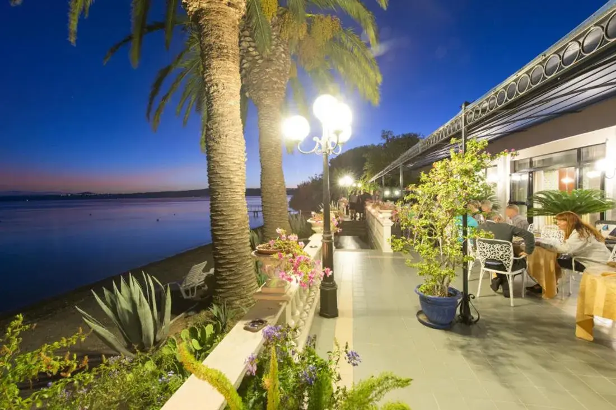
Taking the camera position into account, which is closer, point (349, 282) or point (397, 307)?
point (397, 307)

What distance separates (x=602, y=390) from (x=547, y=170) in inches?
377

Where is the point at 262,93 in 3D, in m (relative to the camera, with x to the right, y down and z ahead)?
(-1.13, -2.78, 7.12)

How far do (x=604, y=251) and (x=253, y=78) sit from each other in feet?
25.1

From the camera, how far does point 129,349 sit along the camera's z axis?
11.4 feet

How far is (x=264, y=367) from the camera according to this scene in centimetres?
219

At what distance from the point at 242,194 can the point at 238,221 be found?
424 mm

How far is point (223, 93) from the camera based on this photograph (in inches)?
160

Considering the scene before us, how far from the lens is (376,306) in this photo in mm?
4914

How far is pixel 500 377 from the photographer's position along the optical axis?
304 centimetres

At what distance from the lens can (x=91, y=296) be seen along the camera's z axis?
11.3 metres

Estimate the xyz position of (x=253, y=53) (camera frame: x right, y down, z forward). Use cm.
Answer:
(-132, -370, 701)

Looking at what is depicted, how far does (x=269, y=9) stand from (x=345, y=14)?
9.18 feet

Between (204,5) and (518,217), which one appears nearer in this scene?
(204,5)

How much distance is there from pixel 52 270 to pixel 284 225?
81.4ft

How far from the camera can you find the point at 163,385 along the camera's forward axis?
98.3 inches

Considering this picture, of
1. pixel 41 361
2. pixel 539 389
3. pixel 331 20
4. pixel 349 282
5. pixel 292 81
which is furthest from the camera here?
pixel 292 81

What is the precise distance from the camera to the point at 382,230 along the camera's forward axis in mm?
9438

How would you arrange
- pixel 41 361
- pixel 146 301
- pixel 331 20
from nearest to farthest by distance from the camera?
pixel 41 361 → pixel 146 301 → pixel 331 20

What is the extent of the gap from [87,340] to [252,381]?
669 cm

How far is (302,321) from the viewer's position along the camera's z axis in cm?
378

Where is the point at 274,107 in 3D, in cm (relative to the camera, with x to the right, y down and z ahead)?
(-85, -245, 721)

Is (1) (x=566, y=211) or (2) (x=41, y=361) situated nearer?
(2) (x=41, y=361)
